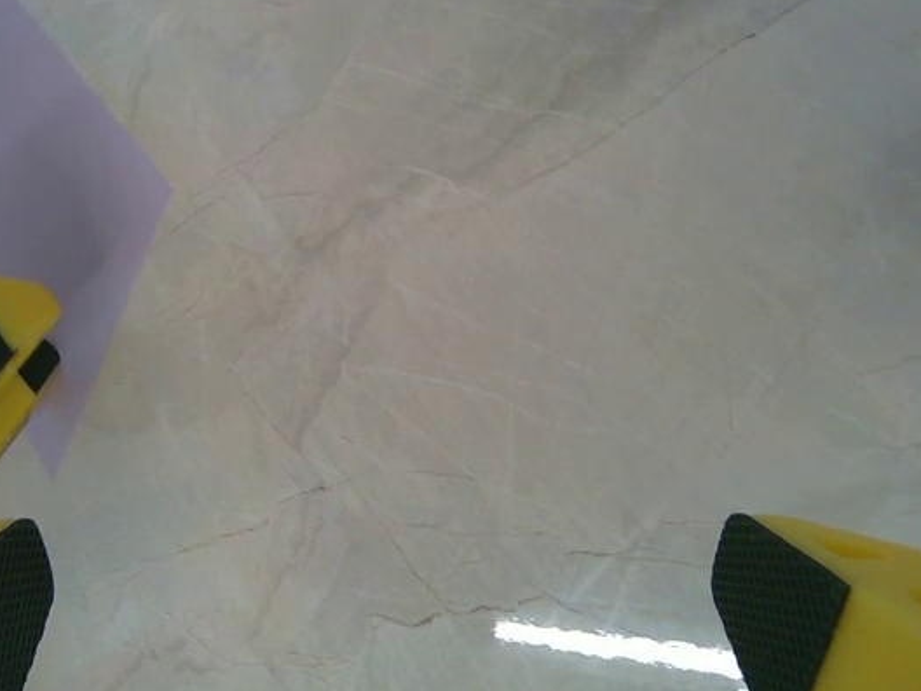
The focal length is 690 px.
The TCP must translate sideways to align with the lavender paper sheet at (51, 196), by 0.156m to the left.
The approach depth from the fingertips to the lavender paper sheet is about 0.247m.
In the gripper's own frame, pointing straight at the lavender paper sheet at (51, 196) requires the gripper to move down.
